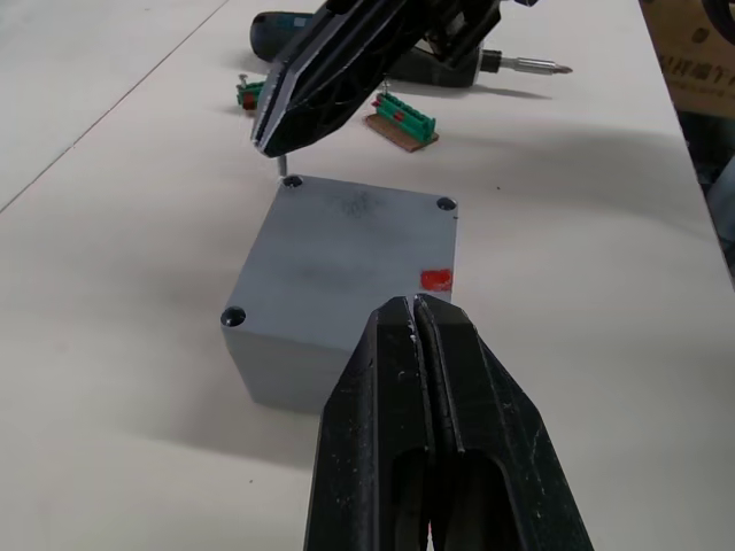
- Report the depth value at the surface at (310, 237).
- Approximately 16.4 centimetres
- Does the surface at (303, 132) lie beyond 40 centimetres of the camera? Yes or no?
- No
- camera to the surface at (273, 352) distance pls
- Approximately 14.5 centimetres
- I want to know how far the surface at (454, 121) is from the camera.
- Approximately 31.0 centimetres
